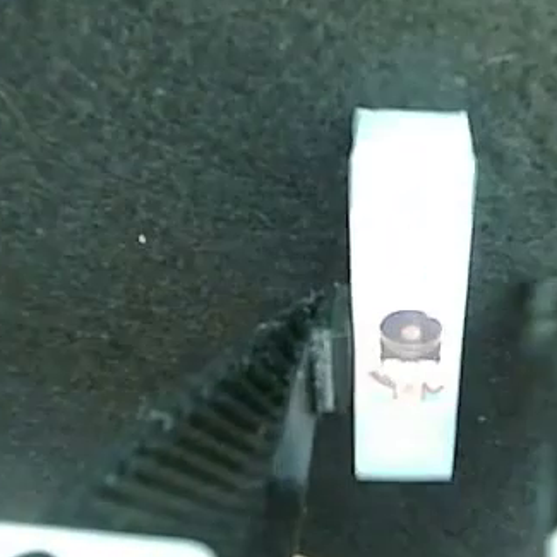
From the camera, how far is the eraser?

~4.3 in

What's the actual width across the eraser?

~0.7 in

